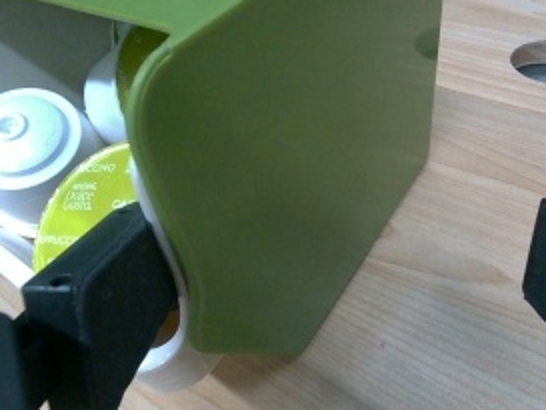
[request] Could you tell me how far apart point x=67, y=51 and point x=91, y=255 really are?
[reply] 0.144 m.
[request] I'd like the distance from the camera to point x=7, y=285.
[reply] 0.218 m.
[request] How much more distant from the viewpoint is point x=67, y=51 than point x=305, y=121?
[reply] 0.075 m.
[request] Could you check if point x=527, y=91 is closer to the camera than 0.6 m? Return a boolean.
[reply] True
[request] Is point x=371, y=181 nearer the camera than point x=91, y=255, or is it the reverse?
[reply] Point x=91, y=255.
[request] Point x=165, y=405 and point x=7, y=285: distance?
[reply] 0.109 m.
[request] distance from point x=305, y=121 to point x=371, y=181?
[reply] 0.059 m.
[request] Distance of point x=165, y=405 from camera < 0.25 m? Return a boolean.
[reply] True
